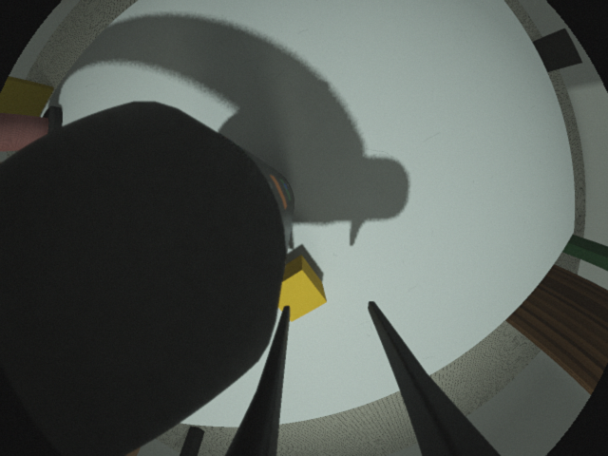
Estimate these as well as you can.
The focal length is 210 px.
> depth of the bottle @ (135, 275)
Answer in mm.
11 mm
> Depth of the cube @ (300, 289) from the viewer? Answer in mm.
137 mm
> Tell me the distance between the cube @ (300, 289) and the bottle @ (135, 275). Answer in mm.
131 mm
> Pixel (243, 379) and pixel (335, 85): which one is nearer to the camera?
pixel (335, 85)
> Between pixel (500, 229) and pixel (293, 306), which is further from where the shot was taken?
pixel (500, 229)
